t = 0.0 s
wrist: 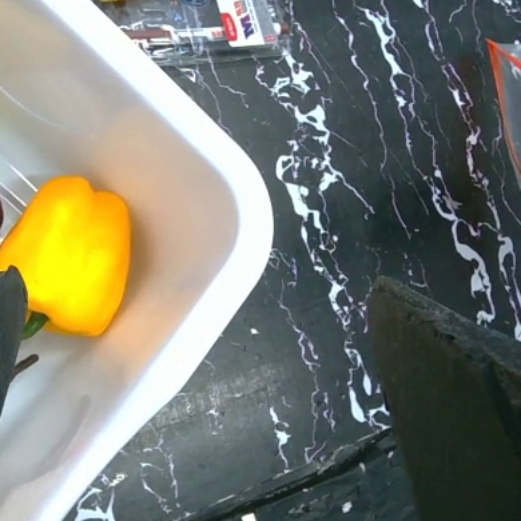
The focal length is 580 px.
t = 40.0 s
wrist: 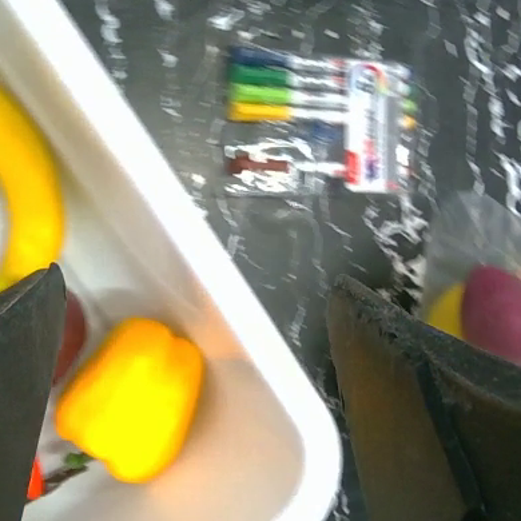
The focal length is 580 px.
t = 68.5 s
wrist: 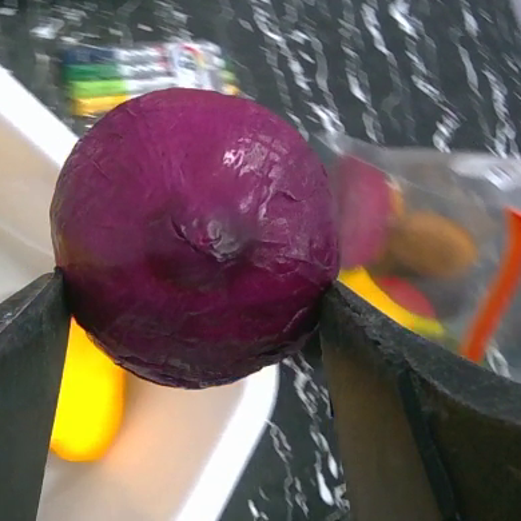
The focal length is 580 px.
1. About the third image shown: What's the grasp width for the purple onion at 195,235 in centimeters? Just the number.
6.6
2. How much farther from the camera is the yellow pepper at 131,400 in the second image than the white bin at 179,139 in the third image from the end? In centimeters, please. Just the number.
5.6
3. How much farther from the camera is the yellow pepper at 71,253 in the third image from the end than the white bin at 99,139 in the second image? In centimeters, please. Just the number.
6.8
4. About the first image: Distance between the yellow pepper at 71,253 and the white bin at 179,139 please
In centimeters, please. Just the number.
9.0
